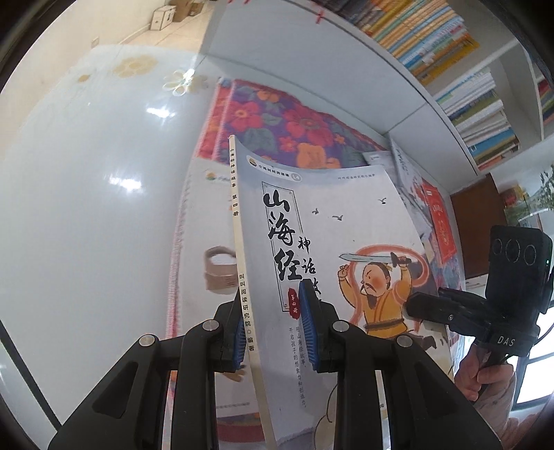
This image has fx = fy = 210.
Operator: What's the camera's distance to the spot at pixel 292,108?
(A) 32 centimetres
(B) 16 centimetres
Robot: (A) 32 centimetres
Operator: Of the spot at pixel 364,156 and the spot at pixel 187,169, which has the smaller depth?
(A) the spot at pixel 364,156
(B) the spot at pixel 187,169
Robot: (B) the spot at pixel 187,169
Operator: What's the camera's distance to the spot at pixel 228,317?
(A) 1 centimetre
(B) 4 centimetres
(C) 9 centimetres
(D) 2 centimetres
Robot: (C) 9 centimetres
Operator: Range to the spot at pixel 284,307?
(A) 8 centimetres
(B) 5 centimetres
(C) 4 centimetres
(D) 12 centimetres
Robot: (D) 12 centimetres
Operator: distance camera the spot at pixel 139,225
(A) 18 centimetres
(B) 38 centimetres
Robot: (A) 18 centimetres
